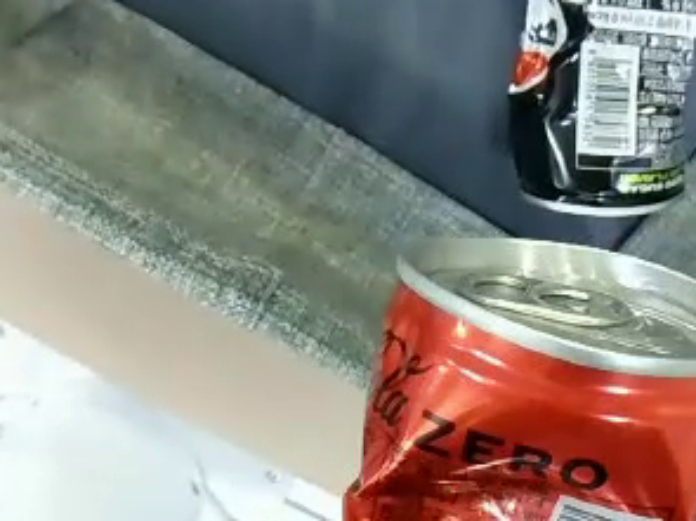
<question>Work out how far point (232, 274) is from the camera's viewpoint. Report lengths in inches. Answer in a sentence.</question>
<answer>The image puts point (232, 274) at a depth of 10.7 inches.</answer>
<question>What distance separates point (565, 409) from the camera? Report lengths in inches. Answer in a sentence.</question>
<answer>Looking through the camera, point (565, 409) is about 3.9 inches away.</answer>
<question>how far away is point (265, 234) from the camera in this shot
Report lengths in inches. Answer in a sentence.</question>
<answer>Point (265, 234) has a depth from the camera of 11.4 inches.</answer>
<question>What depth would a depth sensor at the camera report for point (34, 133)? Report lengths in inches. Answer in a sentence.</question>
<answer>The estimated depth of point (34, 133) from the camera is 10.8 inches.</answer>
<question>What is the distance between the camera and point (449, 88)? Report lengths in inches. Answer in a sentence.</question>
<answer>The camera depth at point (449, 88) is 11.0 inches.</answer>
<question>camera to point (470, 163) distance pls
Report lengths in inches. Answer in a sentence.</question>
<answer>Looking through the camera, point (470, 163) is about 11.5 inches away.</answer>
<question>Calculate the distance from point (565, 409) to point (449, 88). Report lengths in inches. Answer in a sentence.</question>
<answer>Going straight from point (565, 409) to point (449, 88) covers 7.8 inches.</answer>
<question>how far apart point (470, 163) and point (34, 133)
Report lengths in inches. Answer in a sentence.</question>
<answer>From point (470, 163) to point (34, 133) it is 5.8 inches.</answer>
